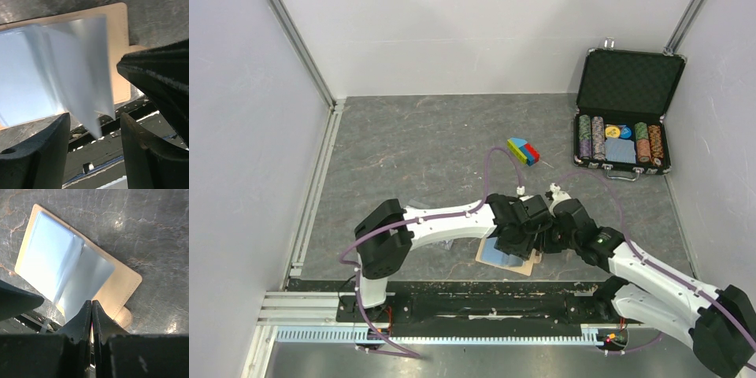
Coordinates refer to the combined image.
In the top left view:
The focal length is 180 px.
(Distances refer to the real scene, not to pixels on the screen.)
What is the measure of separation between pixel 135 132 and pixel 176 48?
0.049m

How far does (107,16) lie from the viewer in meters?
0.153

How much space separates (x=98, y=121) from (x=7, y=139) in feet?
0.378

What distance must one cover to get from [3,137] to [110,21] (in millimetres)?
179

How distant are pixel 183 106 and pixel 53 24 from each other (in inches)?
4.81

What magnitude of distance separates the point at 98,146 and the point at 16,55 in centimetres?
16.5

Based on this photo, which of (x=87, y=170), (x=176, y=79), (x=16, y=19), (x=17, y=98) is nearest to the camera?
(x=176, y=79)

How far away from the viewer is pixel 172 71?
7.5 cm

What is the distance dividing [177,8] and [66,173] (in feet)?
0.865

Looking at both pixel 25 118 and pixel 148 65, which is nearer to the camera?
pixel 148 65

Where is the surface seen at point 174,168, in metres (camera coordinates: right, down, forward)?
(0.022, 0.020, 0.046)

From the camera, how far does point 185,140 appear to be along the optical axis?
102 millimetres

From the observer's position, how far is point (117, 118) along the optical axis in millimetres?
237

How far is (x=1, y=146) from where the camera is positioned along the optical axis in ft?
0.722

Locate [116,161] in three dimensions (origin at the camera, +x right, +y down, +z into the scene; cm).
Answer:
(3.5, 10.6, 27.6)

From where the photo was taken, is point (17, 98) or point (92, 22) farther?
point (17, 98)

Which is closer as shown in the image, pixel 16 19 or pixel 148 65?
pixel 148 65

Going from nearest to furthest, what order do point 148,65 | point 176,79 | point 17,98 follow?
point 176,79
point 148,65
point 17,98

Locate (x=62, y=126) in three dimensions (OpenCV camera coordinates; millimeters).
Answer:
(-20, 20, 112)

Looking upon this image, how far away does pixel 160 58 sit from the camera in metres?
0.088

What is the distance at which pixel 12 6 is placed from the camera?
0.138 m

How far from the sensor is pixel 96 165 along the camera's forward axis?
0.278m

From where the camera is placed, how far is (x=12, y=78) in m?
0.162
